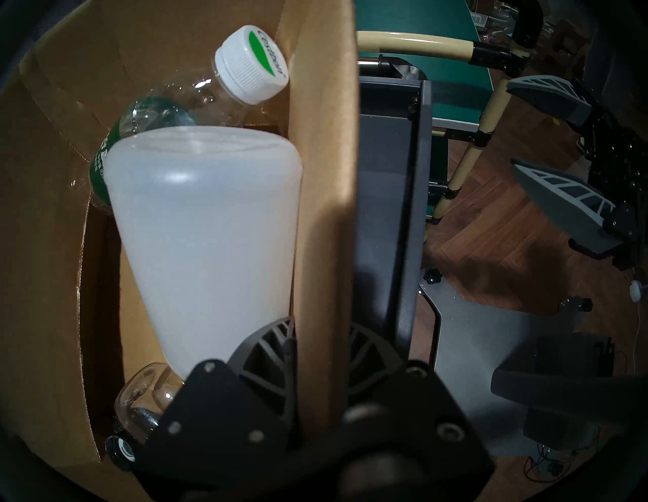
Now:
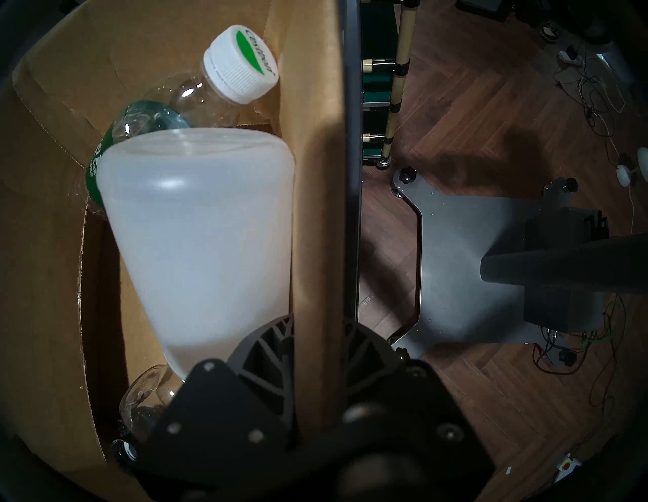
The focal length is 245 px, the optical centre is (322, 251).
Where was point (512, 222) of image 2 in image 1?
[527, 336]
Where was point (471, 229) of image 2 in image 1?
[487, 339]
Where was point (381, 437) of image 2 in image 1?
on the gripper
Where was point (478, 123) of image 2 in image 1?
[505, 233]
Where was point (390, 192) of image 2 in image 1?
hidden
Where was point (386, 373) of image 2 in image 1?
on the gripper
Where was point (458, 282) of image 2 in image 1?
[467, 391]
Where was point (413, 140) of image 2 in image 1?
[441, 240]
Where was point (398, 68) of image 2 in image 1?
[448, 192]
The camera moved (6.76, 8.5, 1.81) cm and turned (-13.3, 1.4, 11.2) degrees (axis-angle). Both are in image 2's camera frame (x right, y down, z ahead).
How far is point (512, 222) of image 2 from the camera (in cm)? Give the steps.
Same point in image 1: (527, 336)
Lens distortion: too large to triangulate
Depth ≈ 85.4 cm
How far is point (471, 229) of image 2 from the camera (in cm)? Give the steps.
Same point in image 1: (487, 339)
Lens distortion: too large to triangulate
Depth ≈ 88.1 cm
